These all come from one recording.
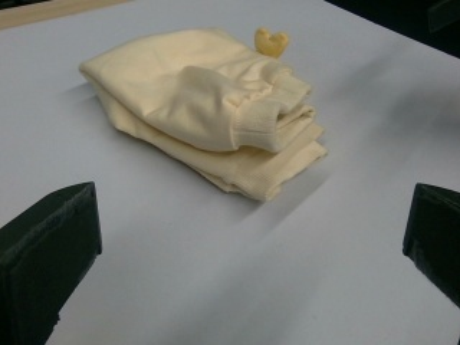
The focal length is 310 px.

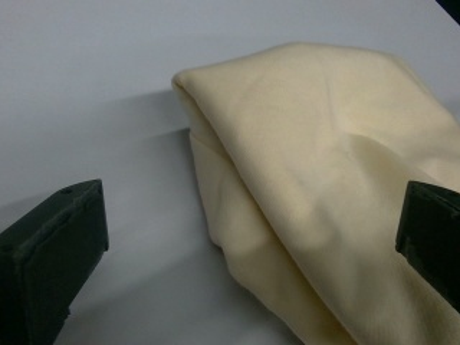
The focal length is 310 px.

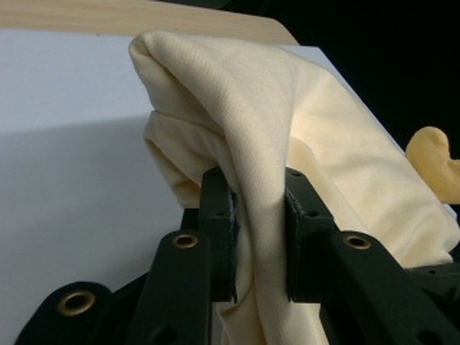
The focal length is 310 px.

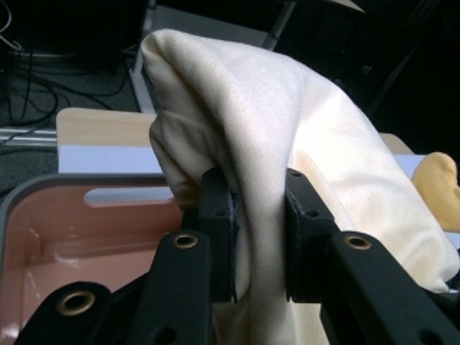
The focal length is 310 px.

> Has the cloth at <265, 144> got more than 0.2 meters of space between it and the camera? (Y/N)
N
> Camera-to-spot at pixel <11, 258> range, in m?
0.212
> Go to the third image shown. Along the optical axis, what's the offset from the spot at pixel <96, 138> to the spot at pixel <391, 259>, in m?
-0.163
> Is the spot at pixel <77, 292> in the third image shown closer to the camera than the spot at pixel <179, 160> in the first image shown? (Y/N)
Y
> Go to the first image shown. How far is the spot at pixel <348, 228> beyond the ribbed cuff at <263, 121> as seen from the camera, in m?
0.044
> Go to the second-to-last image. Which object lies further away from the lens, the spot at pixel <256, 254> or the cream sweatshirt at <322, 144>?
cream sweatshirt at <322, 144>
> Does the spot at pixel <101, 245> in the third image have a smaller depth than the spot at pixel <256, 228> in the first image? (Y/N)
Y
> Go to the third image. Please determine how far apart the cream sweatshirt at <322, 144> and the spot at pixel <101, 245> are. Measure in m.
0.144
